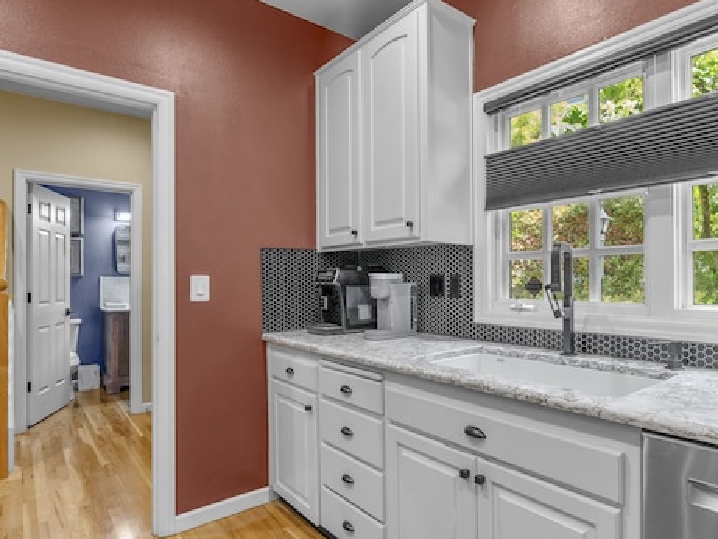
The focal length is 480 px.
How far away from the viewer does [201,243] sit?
2.53m

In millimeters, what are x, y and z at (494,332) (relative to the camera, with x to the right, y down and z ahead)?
(641, 297, 2176)

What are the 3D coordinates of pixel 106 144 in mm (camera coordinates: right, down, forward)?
(-2185, -1091, 4473)

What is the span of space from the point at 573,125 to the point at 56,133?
412cm

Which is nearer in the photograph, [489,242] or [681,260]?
[681,260]

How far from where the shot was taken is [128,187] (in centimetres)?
450

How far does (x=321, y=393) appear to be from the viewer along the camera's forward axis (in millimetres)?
2180

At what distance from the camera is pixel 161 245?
7.93ft

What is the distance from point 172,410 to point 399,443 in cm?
127

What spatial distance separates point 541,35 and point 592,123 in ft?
1.45

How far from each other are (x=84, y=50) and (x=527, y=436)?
241 centimetres

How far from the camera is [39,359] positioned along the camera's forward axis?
4.22 meters

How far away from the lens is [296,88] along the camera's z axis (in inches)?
114

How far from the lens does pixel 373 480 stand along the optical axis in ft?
6.07

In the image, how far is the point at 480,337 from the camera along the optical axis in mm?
2239

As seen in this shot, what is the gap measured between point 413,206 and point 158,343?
1397 mm

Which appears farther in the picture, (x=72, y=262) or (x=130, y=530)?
(x=72, y=262)

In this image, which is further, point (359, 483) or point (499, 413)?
point (359, 483)

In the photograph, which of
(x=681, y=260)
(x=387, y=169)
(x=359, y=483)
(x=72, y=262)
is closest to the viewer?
(x=681, y=260)

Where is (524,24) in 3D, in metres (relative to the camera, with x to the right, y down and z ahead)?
(0.73, -1.07, 2.07)

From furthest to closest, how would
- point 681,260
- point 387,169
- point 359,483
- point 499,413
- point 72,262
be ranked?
point 72,262 → point 387,169 → point 359,483 → point 681,260 → point 499,413

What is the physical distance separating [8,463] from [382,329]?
2562 millimetres

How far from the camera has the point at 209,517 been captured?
2467mm
